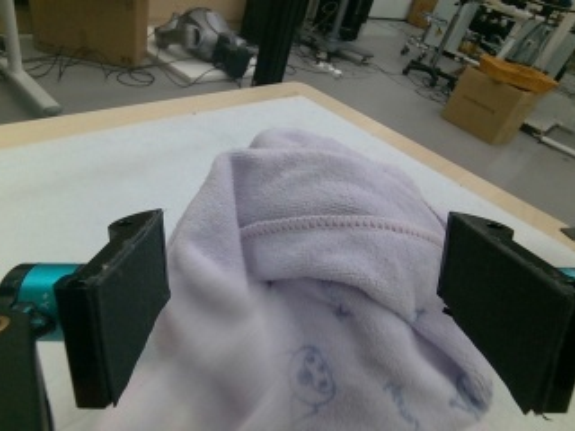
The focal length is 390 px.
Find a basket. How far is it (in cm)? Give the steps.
Pixel: (518, 76)
Edge pixels: (480, 63), (554, 87)
Span in pixels = sqrt((554 - 480)**2 + (87 - 63)**2) = 78 px
Actual span ~ 45.5 cm
Distance from the camera = focal length * actual span / span in pixels = 390 * 45.5 / 78 = 227.5 cm
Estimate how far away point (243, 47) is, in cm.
229.6
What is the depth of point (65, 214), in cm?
27.0
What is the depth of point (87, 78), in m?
1.928
